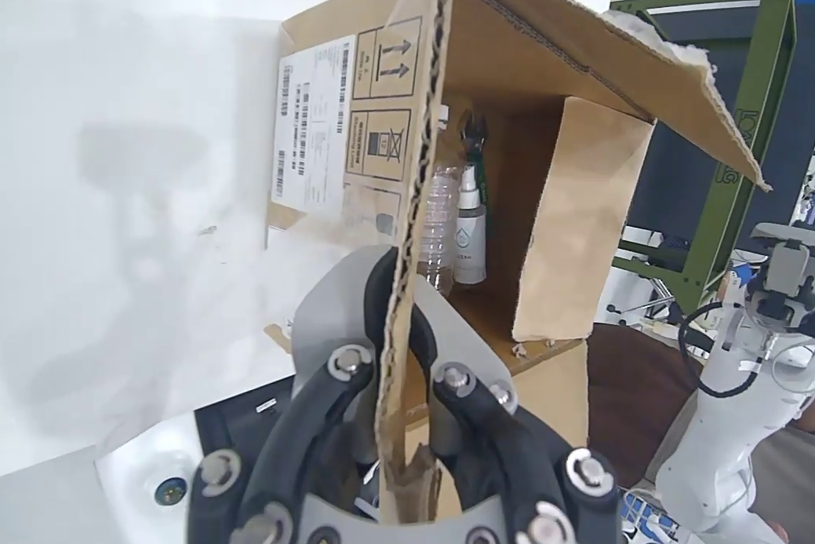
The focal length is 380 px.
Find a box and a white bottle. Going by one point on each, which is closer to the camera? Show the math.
Box: pixel (573, 146), depth ≈ 30.9 cm
White bottle: pixel (471, 220), depth ≈ 37.5 cm
Depths: 30.9 < 37.5
Closer to the camera: box
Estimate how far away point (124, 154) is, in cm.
22.3
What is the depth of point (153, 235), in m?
0.25
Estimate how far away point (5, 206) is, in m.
0.19
